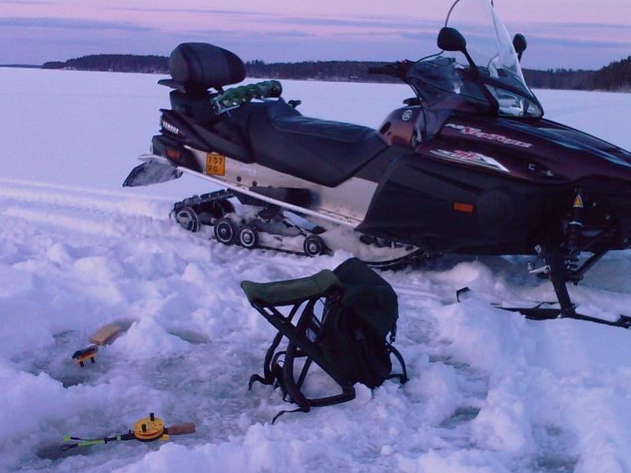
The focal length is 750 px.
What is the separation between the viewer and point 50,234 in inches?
187

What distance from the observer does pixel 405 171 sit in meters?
3.92

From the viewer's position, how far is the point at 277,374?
278 centimetres

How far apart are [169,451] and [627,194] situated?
238 cm

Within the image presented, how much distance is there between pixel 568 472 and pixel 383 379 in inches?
30.0

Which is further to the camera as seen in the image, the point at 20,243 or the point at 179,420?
the point at 20,243

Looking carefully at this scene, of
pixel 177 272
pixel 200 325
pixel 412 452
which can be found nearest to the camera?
pixel 412 452

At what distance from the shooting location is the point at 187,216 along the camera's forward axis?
5043 mm

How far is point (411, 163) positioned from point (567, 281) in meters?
1.03

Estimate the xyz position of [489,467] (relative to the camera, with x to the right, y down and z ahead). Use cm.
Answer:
(51, 68, 216)

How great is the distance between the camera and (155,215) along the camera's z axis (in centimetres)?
541

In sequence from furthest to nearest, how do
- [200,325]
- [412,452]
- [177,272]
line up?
[177,272]
[200,325]
[412,452]

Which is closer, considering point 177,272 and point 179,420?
point 179,420

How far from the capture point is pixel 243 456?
7.38ft

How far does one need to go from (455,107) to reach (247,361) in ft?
5.63

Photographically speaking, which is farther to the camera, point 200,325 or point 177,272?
point 177,272

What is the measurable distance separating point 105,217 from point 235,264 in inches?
56.1

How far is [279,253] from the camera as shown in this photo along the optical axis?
4623 millimetres

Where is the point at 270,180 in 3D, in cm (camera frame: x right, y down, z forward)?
(-28, -34, 466)

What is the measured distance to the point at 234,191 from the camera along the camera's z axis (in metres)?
4.86

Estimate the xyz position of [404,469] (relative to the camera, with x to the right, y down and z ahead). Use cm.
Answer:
(27, 71, 223)

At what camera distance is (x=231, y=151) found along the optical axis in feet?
15.7

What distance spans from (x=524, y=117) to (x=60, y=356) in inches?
98.8
